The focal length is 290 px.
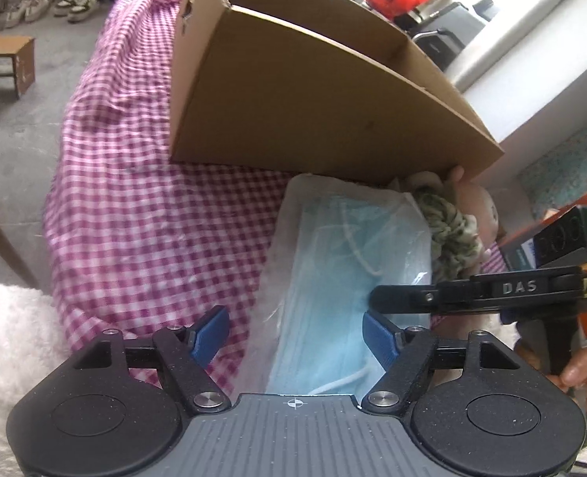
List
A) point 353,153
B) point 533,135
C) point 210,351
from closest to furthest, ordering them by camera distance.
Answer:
point 210,351
point 353,153
point 533,135

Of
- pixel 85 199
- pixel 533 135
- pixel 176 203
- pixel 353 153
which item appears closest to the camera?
pixel 85 199

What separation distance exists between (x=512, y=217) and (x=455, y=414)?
1605 millimetres

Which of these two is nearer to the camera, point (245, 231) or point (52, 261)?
point (52, 261)

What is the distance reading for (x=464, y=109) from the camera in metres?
0.345

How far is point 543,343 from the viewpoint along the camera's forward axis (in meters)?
0.136

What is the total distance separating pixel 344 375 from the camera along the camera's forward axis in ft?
0.533

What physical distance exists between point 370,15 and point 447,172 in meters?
0.280

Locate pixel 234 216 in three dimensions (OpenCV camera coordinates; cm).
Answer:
(-3.9, -1.5, 19.3)

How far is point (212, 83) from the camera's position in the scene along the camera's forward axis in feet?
0.453

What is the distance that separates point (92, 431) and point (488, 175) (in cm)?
141.6

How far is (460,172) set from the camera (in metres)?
0.293

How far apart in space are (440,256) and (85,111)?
1.067 feet

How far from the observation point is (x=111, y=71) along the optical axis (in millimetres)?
176

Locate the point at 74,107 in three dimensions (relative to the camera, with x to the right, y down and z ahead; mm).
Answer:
(-160, -97, 157)

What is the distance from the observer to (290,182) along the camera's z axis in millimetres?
230

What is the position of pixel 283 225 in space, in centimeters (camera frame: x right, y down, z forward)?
(-0.7, -0.9, 20.6)

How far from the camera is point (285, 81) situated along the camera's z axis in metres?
0.151

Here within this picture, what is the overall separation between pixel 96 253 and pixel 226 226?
0.084m

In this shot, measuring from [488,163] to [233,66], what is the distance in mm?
336

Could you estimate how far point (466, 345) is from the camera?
3.25 inches

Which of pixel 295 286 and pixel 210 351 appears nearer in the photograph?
pixel 210 351

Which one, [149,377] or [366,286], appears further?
[366,286]
